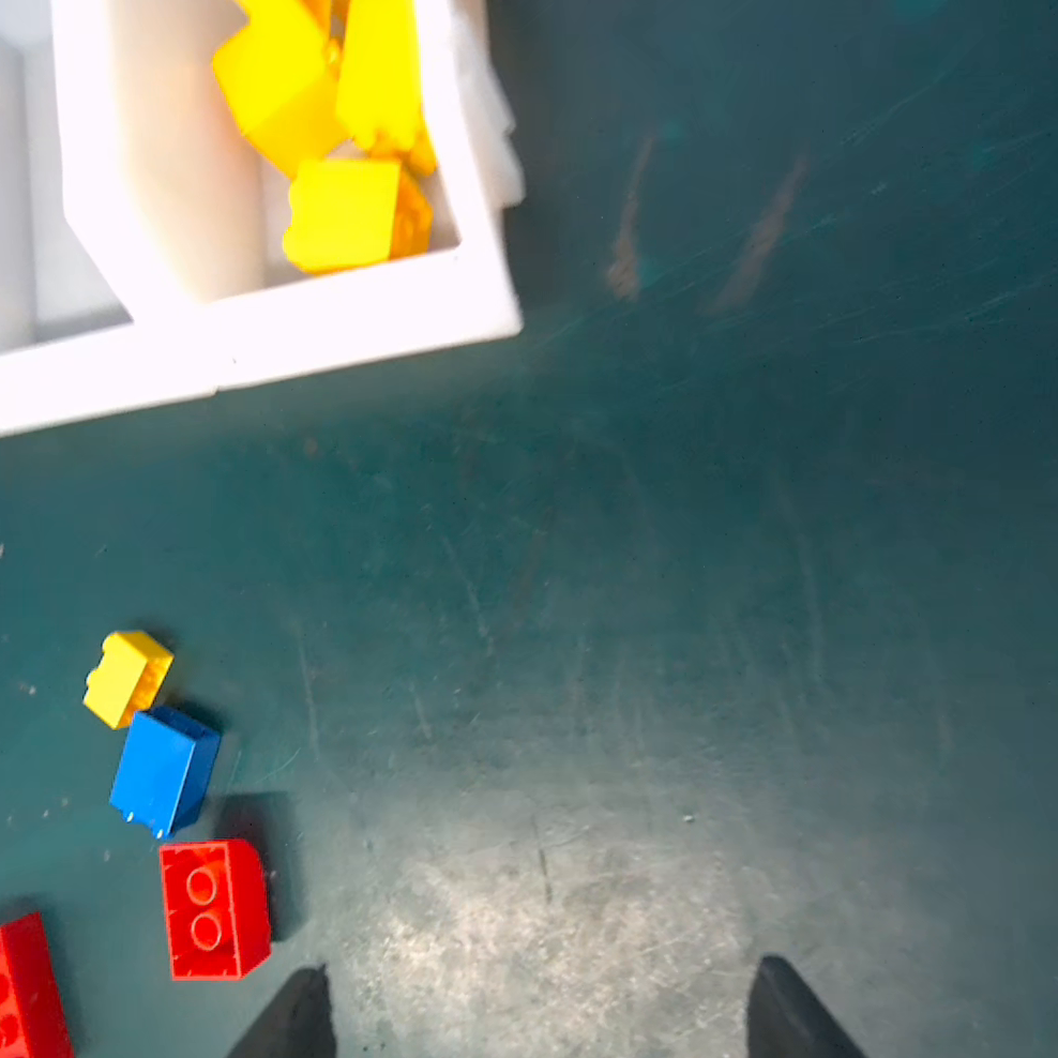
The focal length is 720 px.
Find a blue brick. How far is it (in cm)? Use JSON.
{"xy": [172, 746], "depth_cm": 28.5}
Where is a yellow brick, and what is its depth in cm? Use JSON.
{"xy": [123, 684], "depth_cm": 29.3}
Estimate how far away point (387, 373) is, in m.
0.277
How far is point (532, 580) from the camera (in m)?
0.262
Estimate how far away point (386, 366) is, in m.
0.277
